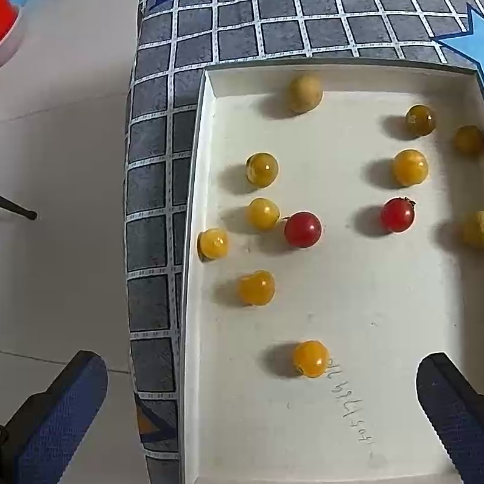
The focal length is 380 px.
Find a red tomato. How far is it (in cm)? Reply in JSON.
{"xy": [302, 230], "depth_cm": 22.6}
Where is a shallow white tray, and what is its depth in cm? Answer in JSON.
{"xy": [268, 436], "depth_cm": 21.6}
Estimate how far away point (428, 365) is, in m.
0.10
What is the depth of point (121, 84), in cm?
98.3
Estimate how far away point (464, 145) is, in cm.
23.7
